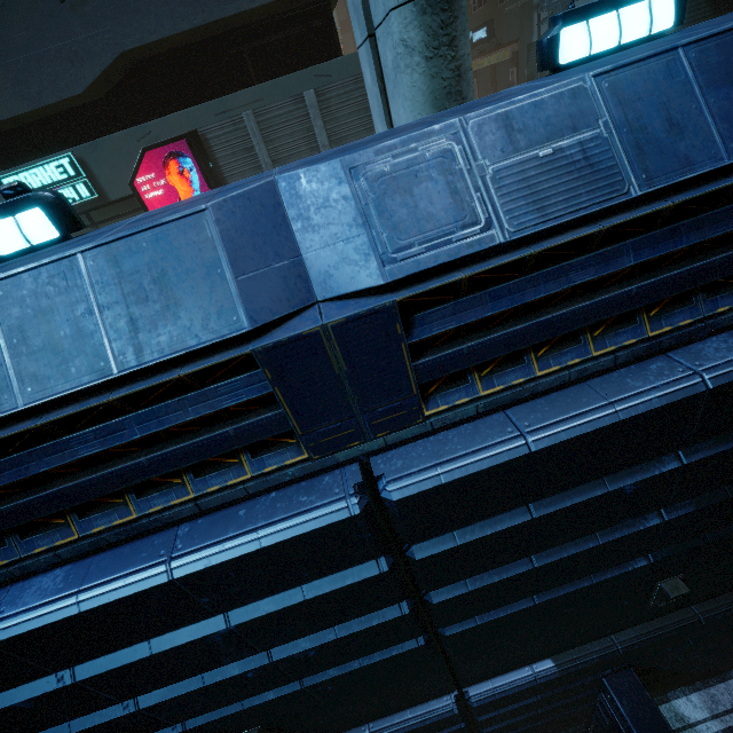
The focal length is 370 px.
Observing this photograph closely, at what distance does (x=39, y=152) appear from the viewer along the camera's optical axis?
11.3m

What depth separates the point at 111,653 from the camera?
3.39 metres

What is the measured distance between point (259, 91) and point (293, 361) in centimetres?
1146

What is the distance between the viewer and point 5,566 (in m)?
3.09

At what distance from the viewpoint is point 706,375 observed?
2.93 m

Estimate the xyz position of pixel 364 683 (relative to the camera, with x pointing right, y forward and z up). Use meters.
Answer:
(-0.02, 4.72, -4.08)

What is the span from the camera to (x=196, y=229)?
2.50 m

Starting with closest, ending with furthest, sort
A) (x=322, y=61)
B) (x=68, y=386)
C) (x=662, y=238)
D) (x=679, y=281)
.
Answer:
(x=68, y=386) < (x=662, y=238) < (x=679, y=281) < (x=322, y=61)

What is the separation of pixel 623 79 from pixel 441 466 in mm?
3049

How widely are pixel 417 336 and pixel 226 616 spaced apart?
3.13 metres

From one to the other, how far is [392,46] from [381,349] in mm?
3424

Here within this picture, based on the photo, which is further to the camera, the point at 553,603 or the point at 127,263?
the point at 553,603

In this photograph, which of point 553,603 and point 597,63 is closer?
point 597,63

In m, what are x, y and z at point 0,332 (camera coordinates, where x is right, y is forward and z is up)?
(-2.47, 2.47, 0.23)

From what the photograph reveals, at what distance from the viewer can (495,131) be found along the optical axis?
2.53 meters

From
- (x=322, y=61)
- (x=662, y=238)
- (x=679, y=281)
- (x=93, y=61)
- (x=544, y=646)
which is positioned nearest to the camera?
(x=662, y=238)

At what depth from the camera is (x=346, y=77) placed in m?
10.7

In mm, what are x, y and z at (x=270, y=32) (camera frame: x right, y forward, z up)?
(-2844, 10898, 9928)

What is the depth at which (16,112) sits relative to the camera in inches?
384

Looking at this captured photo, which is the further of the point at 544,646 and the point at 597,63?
the point at 544,646

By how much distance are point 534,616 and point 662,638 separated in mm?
3637

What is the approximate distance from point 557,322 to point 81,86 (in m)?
13.4

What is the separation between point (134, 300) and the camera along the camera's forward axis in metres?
2.48
